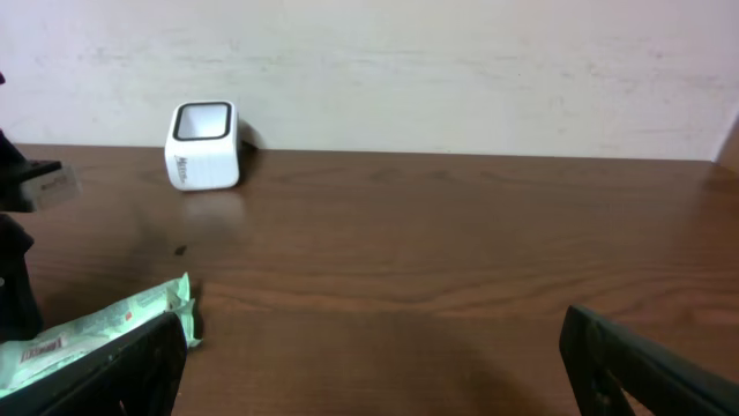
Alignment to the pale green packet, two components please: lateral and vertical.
233 mm left and 132 mm down.
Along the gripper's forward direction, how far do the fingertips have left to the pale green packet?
117 mm.
